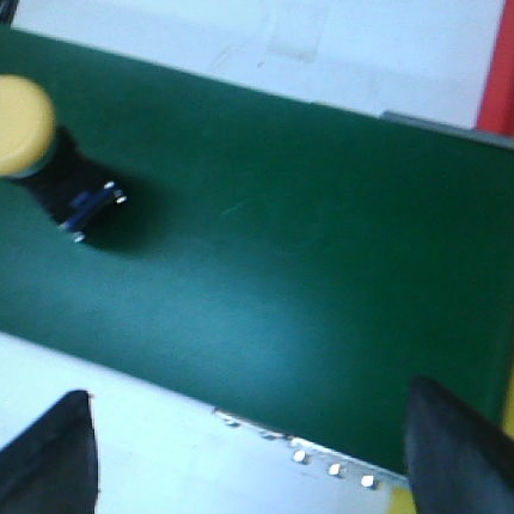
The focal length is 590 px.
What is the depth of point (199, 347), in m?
0.249
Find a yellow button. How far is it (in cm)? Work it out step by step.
Location: (1, 120)
Opposite edges: (0, 75), (0, 176)
Apparent size = 176 - 75 = 101 px
True size ≈ 3.6 cm
Distance from the camera = focal length * true size / apparent size = 590 * 3.6 / 101 = 21.0 cm
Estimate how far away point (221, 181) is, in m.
0.267
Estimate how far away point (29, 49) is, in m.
0.292
